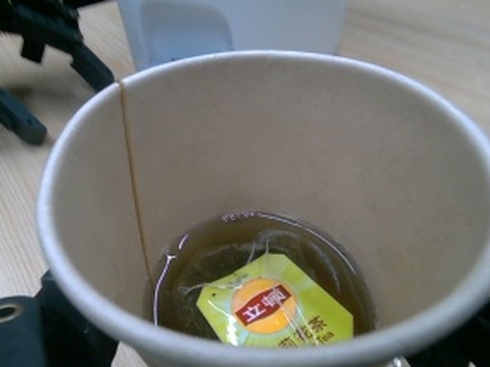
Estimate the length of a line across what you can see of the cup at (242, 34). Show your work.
Actual span ~ 17.1 cm
Opposite edges: (127, 34), (338, 34)
Span in pixels = 338 - 127 = 211 px
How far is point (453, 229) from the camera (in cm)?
7.2
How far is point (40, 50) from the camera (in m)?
0.316
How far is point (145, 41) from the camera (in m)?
0.281
